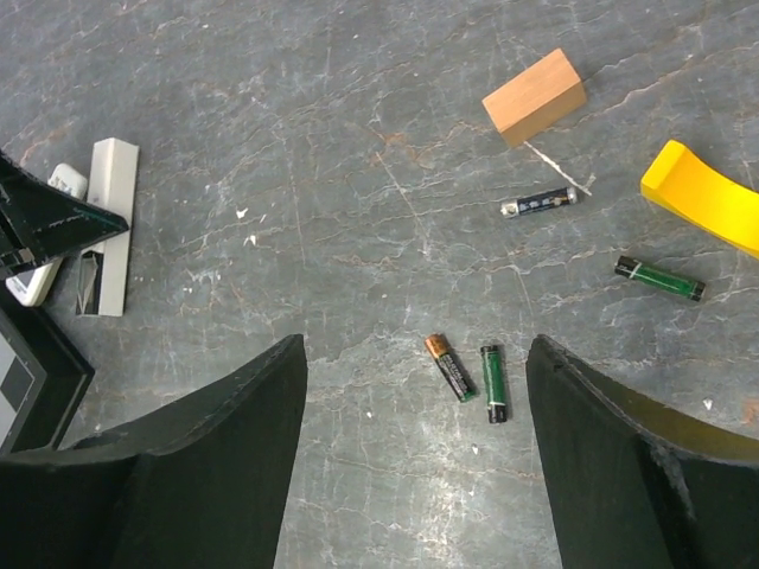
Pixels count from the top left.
### What is the maximum extent of the brown block at pixel (x=541, y=95)? No need to be exact.
It measures roughly 49 mm.

### The brown block at pixel (x=541, y=95) width? No need to be exact.
Something like 32 mm.

### What's the camera's distance to the brown block at pixel (x=541, y=95)? No need to be exact.
The brown block at pixel (x=541, y=95) sits about 275 mm away.

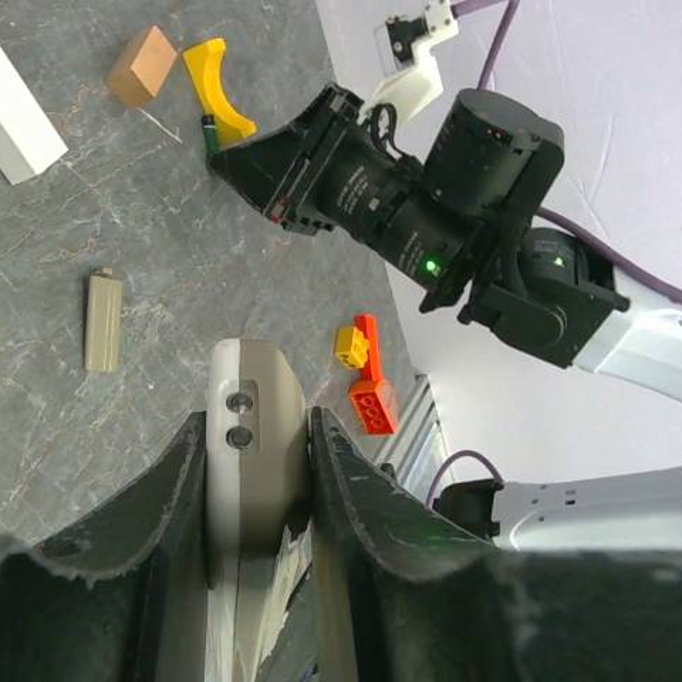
### What's the camera's distance to the brown block at pixel (x=137, y=77)? No need to be exact.
The brown block at pixel (x=137, y=77) sits about 387 mm away.

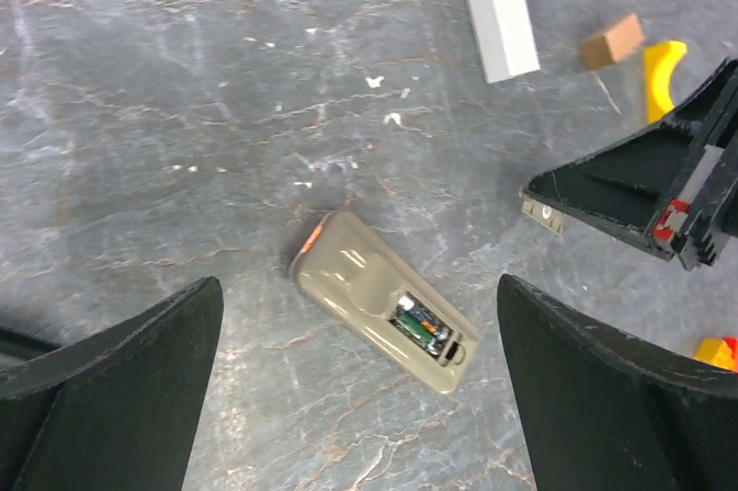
### What's the camera's distance to the green battery at pixel (x=407, y=323)? No need to be exact.
The green battery at pixel (x=407, y=323) sits about 268 mm away.

